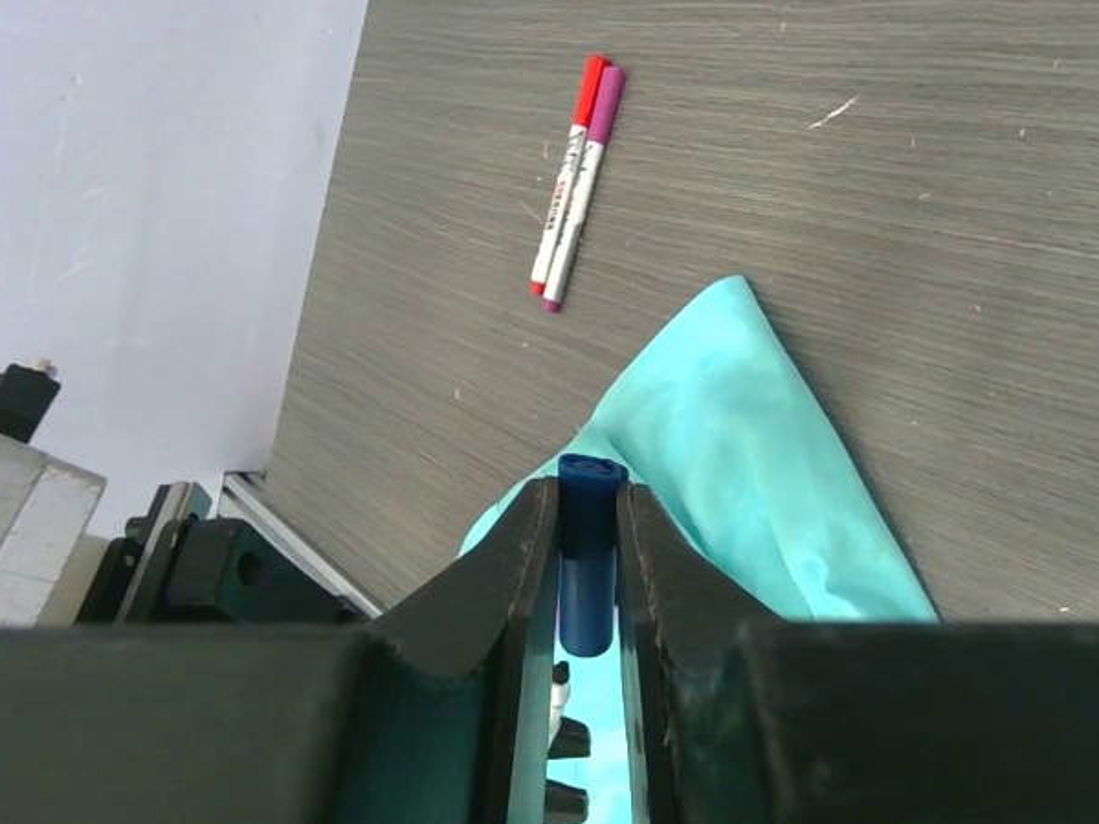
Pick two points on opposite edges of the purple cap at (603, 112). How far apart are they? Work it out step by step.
Actual span ≈ 4.2 cm
Edge pixels: (596, 142), (616, 66)
Span in the image = sqrt((616 - 596)^2 + (142 - 66)^2) = 79 px
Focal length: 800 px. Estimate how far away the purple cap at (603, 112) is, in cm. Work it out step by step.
Depth = focal length * actual span / span in the image = 800 * 4.2 / 79 = 42.5 cm
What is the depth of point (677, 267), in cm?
41.7
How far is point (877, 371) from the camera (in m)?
0.345
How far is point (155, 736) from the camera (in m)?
0.031
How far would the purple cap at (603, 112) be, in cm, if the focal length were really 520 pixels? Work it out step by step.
Depth = focal length * actual span / span in the image = 520 * 4.2 / 79 = 27.6 cm
